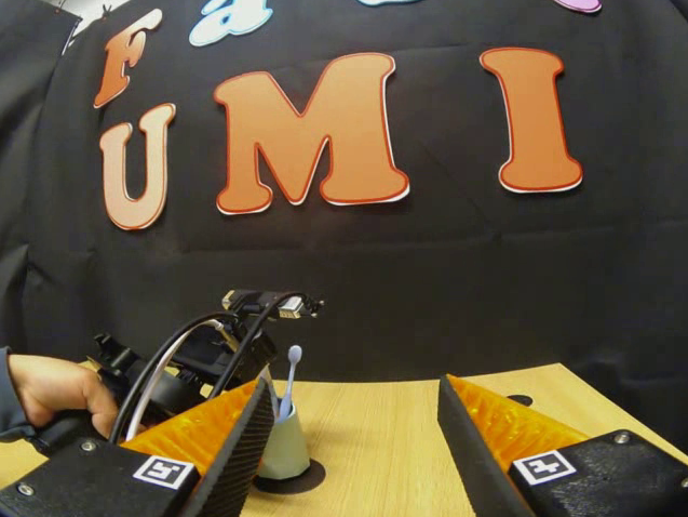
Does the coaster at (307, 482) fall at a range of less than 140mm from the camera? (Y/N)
N
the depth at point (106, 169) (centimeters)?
71.0cm
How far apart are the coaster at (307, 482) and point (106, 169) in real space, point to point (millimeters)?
875mm
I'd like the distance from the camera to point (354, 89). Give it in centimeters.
52.9cm
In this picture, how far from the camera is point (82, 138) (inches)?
28.5in
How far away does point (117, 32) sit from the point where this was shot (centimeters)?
68.5cm
